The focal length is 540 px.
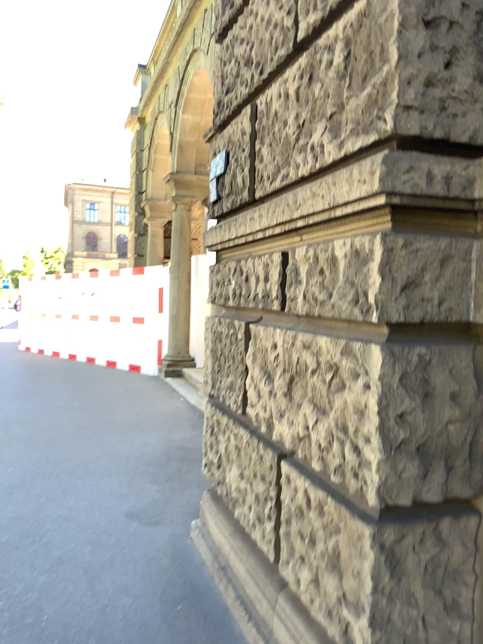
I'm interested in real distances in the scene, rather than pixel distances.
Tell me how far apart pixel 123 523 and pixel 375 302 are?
8.88ft

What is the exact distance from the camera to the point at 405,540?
1.54 m

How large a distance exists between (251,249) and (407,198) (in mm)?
1049

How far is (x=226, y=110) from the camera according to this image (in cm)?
288

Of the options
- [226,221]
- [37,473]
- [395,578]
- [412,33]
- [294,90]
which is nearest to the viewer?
[412,33]

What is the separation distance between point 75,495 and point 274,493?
2.37 m

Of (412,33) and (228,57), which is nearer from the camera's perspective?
(412,33)

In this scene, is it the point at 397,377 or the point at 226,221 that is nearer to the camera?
the point at 397,377

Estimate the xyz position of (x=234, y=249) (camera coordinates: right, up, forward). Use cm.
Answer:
(-4, 35, 263)

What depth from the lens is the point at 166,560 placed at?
2.99 metres

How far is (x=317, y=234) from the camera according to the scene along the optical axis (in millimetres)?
1922

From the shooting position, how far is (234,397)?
105 inches

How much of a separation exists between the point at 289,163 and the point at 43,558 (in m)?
2.53

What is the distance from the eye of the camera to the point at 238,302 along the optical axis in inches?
102

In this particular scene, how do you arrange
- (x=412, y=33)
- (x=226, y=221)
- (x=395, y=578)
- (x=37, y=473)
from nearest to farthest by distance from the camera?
(x=412, y=33), (x=395, y=578), (x=226, y=221), (x=37, y=473)

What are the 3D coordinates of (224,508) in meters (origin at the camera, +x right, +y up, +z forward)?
(-0.10, -1.02, 2.91)

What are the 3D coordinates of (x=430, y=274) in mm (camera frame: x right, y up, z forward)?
(533, 130, 1524)

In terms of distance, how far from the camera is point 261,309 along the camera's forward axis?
2.34 metres

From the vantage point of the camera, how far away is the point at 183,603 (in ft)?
8.43

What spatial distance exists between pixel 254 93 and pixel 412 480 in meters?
1.83

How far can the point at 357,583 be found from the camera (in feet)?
5.13

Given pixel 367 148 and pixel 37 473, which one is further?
pixel 37 473

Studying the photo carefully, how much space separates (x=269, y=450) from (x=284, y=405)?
269mm
